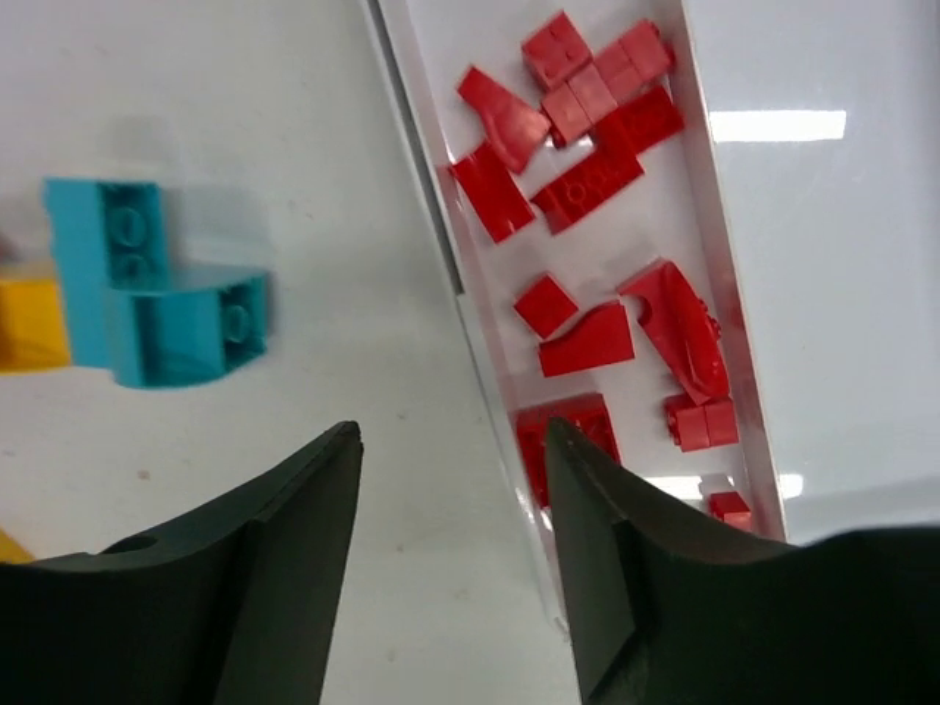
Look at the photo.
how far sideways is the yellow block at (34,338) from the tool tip 14.3 centimetres to the left
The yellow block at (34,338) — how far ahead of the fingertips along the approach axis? About 4.9 centimetres
